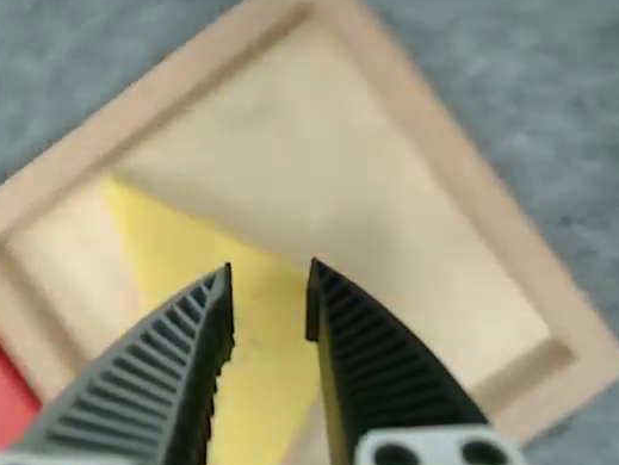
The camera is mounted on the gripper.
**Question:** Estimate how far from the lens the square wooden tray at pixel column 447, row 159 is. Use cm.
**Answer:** 13

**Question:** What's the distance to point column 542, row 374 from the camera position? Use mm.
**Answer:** 126

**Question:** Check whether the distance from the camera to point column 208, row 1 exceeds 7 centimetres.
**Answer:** yep

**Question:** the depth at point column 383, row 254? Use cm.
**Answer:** 13

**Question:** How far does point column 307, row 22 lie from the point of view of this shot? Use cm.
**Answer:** 13

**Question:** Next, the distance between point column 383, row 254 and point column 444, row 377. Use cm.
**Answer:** 5

